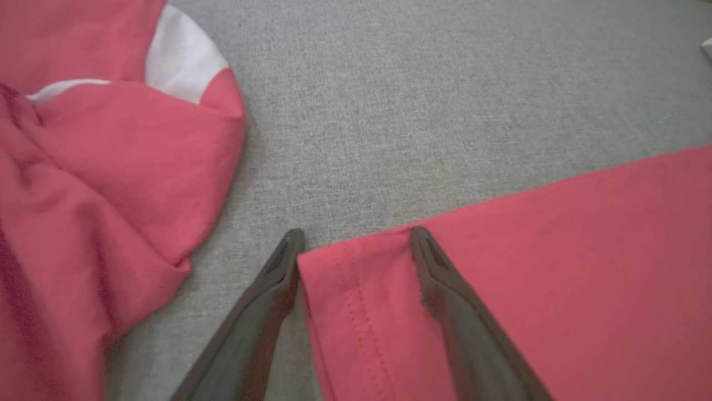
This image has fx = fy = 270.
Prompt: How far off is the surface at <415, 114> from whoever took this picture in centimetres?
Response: 12.4 centimeters

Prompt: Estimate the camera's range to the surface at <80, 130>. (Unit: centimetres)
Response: 9.4 centimeters

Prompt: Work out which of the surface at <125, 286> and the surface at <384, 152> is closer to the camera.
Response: the surface at <125, 286>

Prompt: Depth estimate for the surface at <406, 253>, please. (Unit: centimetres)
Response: 10.0 centimeters

